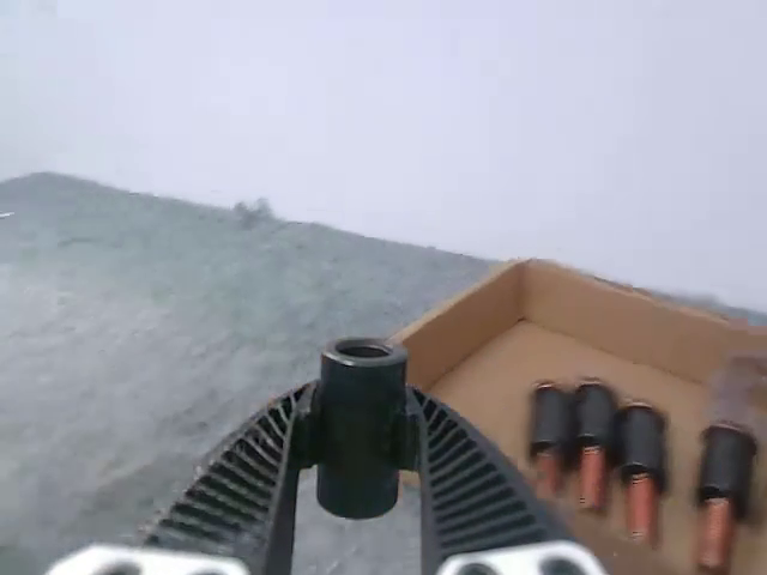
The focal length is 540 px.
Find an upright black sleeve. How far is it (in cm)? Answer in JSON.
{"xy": [361, 437], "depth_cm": 11.3}
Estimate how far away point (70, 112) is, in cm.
52.0
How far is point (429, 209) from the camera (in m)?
0.413
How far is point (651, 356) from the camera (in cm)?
27.9
